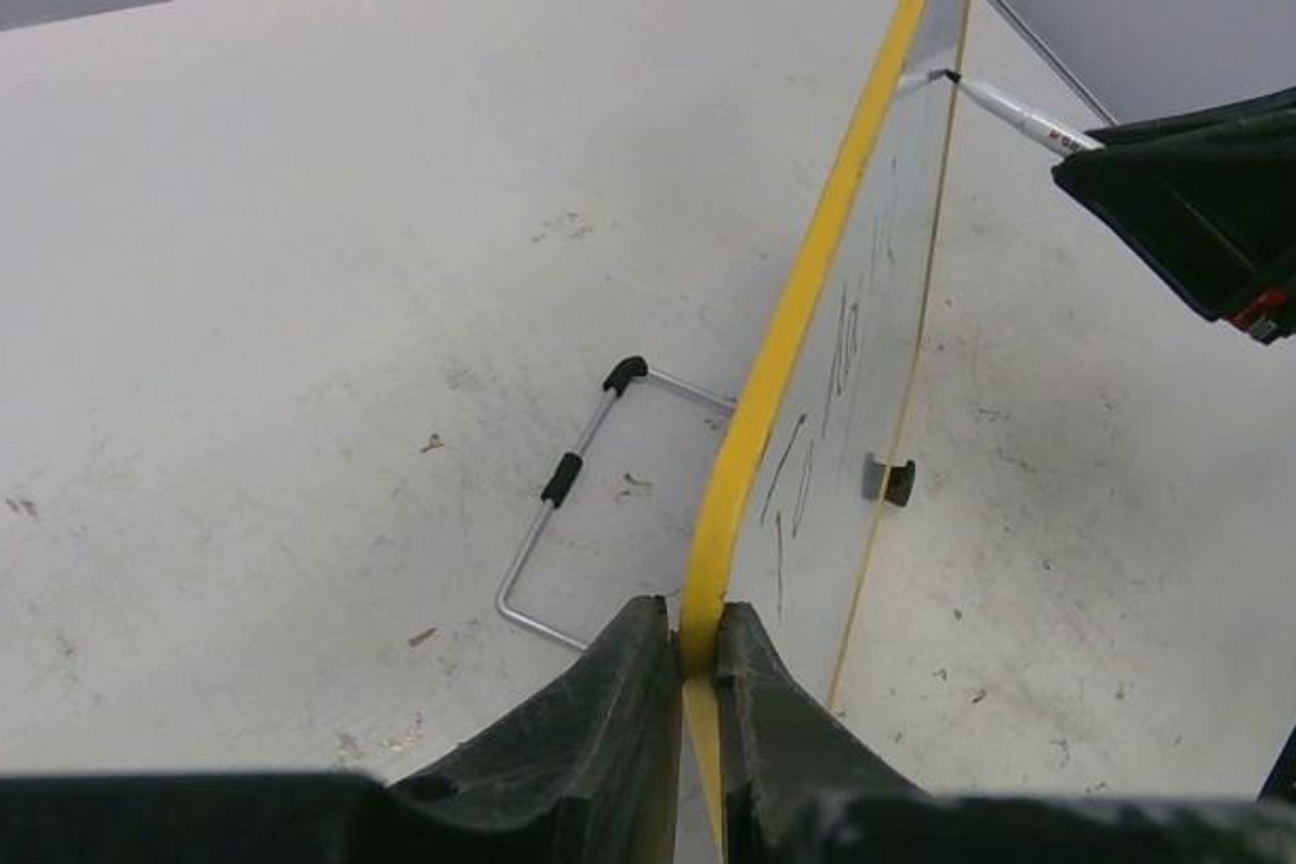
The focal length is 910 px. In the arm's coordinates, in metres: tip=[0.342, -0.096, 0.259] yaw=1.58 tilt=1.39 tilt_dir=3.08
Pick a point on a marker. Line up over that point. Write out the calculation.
Marker: at (1055, 141)
Going straight down, the gripper lands at: (693, 619)
Error right in the picture ≈ 0.154 m
Error up in the picture ≈ 0.234 m
Picture right, in the arm's axes = (cos(yaw), sin(yaw)) = (cos(1.58), sin(1.58)) = (-0.009, 1.000)
Picture up, in the arm's axes = (-sin(yaw), cos(yaw)) = (-1.000, -0.009)
Move = error right · picture right + error up · picture up = 0.154 · (-0.009, 1.000) + 0.234 · (-1.000, -0.009) = (-0.235, 0.152) m
Goal = tip + move = (0.342, -0.096) + (-0.235, 0.152) = (0.107, 0.056) m
Distance to move = √((-0.235)² + 0.152²) = 0.280 m
Lined up to begin with (within 0.02 m)? 0.280 ≥ 0.02, so no
